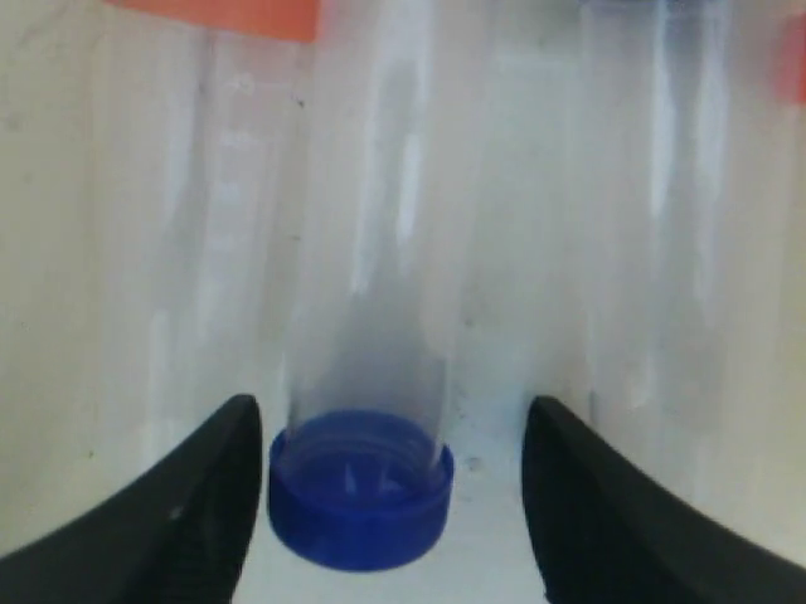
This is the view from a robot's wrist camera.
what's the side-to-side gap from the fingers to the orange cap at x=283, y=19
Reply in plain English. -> With respect to the gripper tips, the lateral displacement of the orange cap at x=283, y=19 is 1.9 cm left.
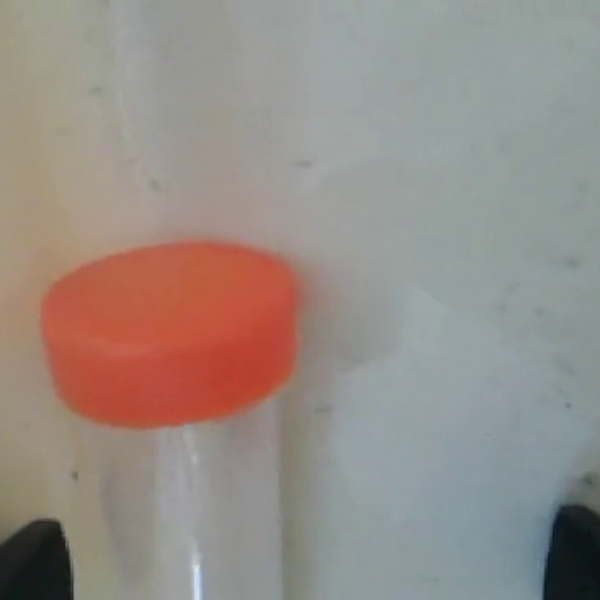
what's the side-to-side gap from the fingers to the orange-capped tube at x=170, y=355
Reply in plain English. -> With respect to the gripper tips, the lateral displacement of the orange-capped tube at x=170, y=355 is 1.5 cm left.
